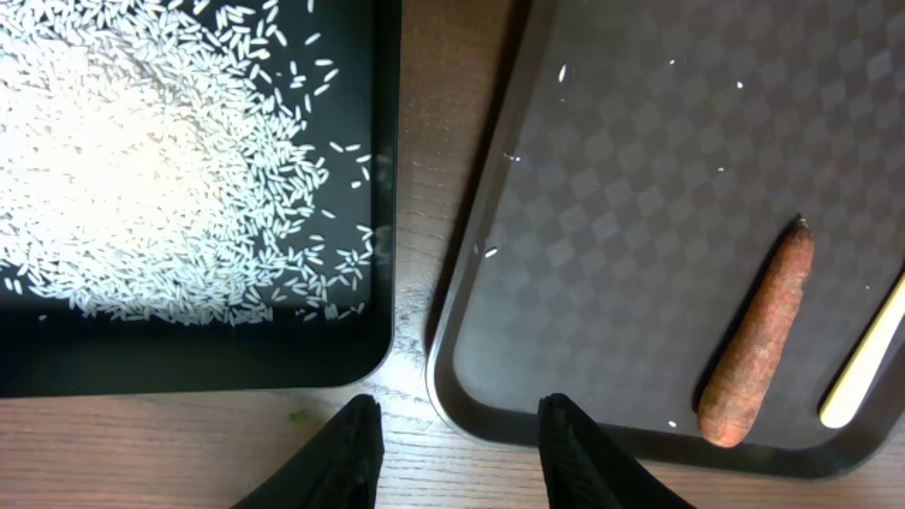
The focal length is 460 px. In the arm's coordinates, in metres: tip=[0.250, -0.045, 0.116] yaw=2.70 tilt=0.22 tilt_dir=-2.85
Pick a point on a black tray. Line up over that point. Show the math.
Black tray: pixel (71, 354)
Going straight down, the gripper lands at: (408, 244)
Offset right in the picture ≈ -0.144 m
Offset up in the picture ≈ -0.038 m
Picture right, in the arm's axes = (cos(yaw), sin(yaw)) = (cos(2.70), sin(2.70)) = (-0.904, 0.427)
Picture up, in the arm's axes = (-sin(yaw), cos(yaw)) = (-0.427, -0.904)
Move = offset right · picture right + offset up · picture up = -0.144 · (-0.904, 0.427) + (-0.038) · (-0.427, -0.904) = (0.146, -0.027) m
Goal = tip + move = (0.250, -0.045) + (0.146, -0.027) = (0.396, -0.072) m
Distance to move = √(0.146² + (-0.027)²) = 0.148 m
Lined up before moving (within 0.02 m)? 0.148 ≥ 0.02, so no
